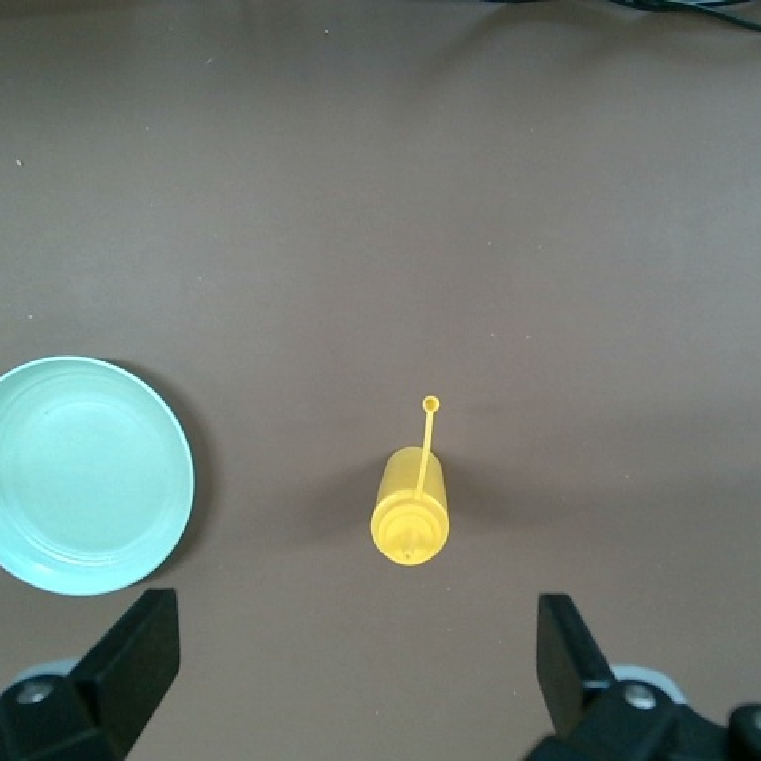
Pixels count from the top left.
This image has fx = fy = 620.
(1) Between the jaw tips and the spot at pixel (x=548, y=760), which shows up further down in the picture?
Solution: The spot at pixel (x=548, y=760)
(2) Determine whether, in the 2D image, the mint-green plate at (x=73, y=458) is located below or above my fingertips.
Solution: Above
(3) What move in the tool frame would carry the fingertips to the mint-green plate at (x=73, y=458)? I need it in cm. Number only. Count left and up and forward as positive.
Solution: 26.4, -4.5, 35.0
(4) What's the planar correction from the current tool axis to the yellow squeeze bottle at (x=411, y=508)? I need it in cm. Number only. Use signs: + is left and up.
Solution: -1.7, -3.8
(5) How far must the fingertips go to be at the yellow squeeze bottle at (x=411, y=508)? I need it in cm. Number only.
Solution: 20.3
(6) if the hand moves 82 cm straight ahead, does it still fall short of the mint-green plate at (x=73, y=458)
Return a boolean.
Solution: False
